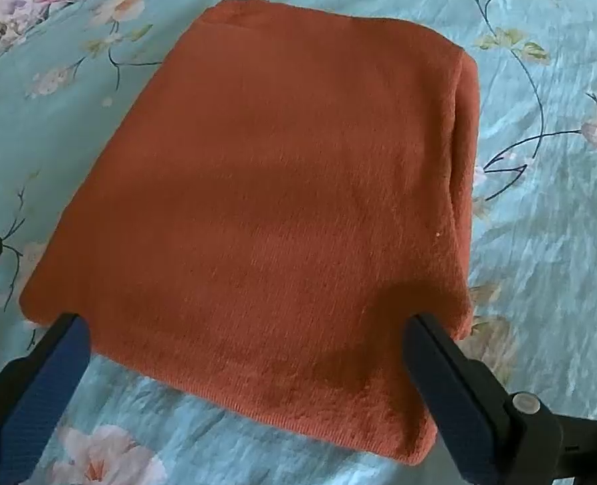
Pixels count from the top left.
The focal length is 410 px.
<question>Is the gap between the camera and the spot at (x=176, y=395) smaller than 14cm? Return a boolean.</question>
<answer>false</answer>
<question>Camera distance of the spot at (x=15, y=192)?</question>
<answer>approximately 28.2cm</answer>
<question>Need to know the nearer one: the spot at (x=180, y=346) or the spot at (x=376, y=13).</question>
<answer>the spot at (x=180, y=346)</answer>
<question>I need the actual distance from the spot at (x=176, y=395) to the spot at (x=130, y=346), not the on-screen one.</question>
<answer>approximately 3.6cm</answer>
<question>Quick one: depth of the spot at (x=130, y=346)?</question>
<answer>approximately 18.5cm</answer>
